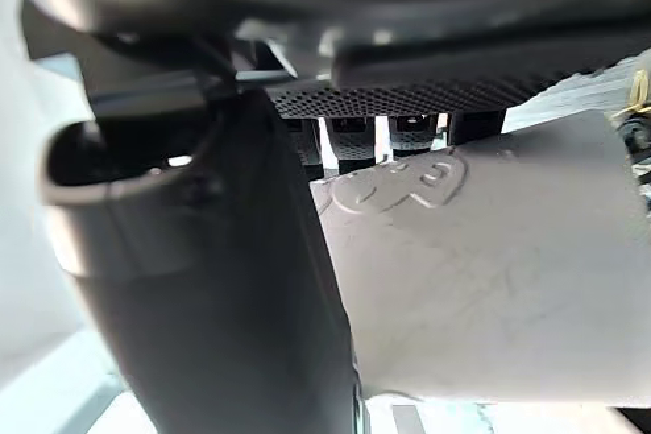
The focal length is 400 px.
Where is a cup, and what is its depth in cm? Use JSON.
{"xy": [502, 281], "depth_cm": 8.5}
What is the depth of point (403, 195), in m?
0.100
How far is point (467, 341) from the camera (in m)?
0.086
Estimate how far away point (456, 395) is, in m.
0.089
